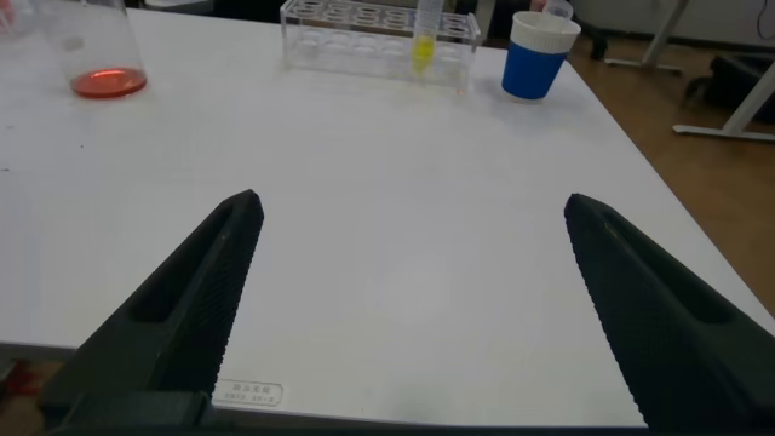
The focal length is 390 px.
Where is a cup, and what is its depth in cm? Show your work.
Location: (541, 42)
Edges: (508, 51), (561, 64)
Size in the image = √((561 − 508)² + (64 − 51)²) = 55 px
Actual size ≈ 6.3 cm
Depth = focal length × actual size / size in the image = 390 × 6.3 / 55 = 44.7 cm
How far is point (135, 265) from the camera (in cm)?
26.5
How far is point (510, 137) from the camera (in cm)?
43.3
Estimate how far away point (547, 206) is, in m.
0.352
